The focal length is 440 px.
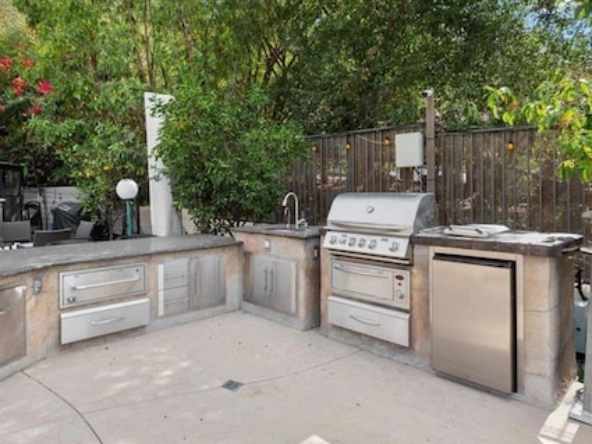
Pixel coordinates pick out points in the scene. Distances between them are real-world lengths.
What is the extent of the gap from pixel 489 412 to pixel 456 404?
7.8 inches

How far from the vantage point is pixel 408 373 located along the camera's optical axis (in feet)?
12.0

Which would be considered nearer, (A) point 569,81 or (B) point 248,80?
(A) point 569,81

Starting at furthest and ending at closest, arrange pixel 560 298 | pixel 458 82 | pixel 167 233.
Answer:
pixel 458 82, pixel 167 233, pixel 560 298

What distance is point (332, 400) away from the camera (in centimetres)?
316

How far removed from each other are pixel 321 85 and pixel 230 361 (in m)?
4.69

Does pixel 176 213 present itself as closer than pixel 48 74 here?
Yes

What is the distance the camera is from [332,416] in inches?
115

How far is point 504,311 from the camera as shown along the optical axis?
10.4 ft

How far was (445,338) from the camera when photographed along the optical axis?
11.4 feet

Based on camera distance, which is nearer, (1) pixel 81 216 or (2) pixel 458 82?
(2) pixel 458 82

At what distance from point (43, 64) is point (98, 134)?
161 centimetres

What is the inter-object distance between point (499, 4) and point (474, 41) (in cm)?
58

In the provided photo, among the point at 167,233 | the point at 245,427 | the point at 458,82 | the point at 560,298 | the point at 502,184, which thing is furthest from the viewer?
the point at 458,82

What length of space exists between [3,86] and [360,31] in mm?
7899

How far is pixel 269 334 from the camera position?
4.42 meters

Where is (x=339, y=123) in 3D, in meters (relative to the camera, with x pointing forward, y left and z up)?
(7.08, -0.67, 1.59)

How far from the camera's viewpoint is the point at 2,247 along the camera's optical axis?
284 inches

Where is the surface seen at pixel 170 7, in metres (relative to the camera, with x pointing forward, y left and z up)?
(6.49, 1.93, 3.30)

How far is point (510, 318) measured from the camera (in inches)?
125

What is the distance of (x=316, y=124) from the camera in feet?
23.5

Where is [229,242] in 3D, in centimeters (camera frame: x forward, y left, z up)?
(496, 76, -23)

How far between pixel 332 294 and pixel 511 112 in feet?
7.05
